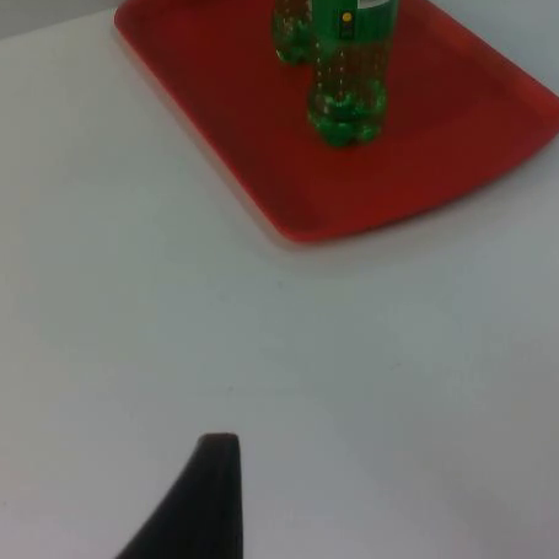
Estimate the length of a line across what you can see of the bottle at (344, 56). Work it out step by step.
Actual size ~ 5.2 cm
Edge pixels: (314, 56), (388, 58)
Size in pixels = sqrt((388 - 314)**2 + (58 - 56)**2) = 74 px
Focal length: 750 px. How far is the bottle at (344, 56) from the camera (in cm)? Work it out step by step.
Distance = focal length * actual size / size in pixels = 750 * 5.2 / 74 = 52.7 cm
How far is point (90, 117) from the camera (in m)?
0.629
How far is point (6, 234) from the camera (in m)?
0.547
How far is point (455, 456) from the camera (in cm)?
42.2
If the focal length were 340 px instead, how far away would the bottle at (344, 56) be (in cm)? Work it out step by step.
Distance = focal length * actual size / size in pixels = 340 * 5.2 / 74 = 23.9 cm
